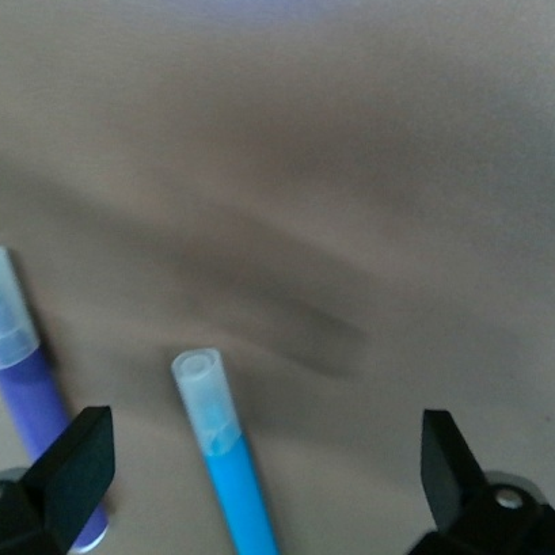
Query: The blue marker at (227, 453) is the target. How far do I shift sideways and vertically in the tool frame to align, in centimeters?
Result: It's 1.8 cm to the left and 2.2 cm down.
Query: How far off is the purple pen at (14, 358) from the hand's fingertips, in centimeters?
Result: My estimate: 8.4 cm.
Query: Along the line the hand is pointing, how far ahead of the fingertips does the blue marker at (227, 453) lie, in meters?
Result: 0.020 m forward.
